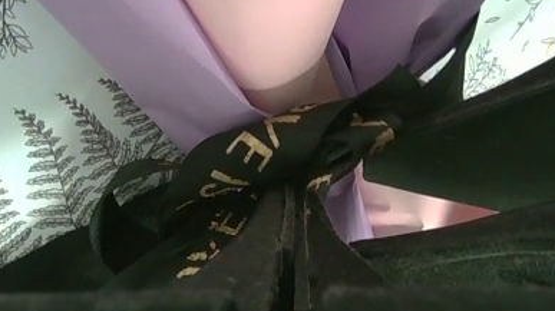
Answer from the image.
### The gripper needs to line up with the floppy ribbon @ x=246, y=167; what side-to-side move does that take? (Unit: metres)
left 0.012 meters

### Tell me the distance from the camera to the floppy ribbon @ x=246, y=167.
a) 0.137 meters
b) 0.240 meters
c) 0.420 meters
a

